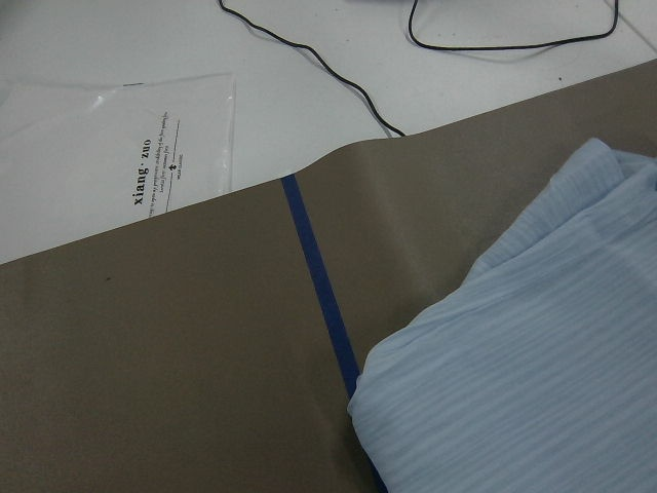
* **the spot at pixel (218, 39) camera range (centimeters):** 59.0
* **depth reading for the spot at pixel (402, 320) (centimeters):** 27.9
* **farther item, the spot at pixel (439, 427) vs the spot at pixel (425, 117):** spot at pixel (425, 117)
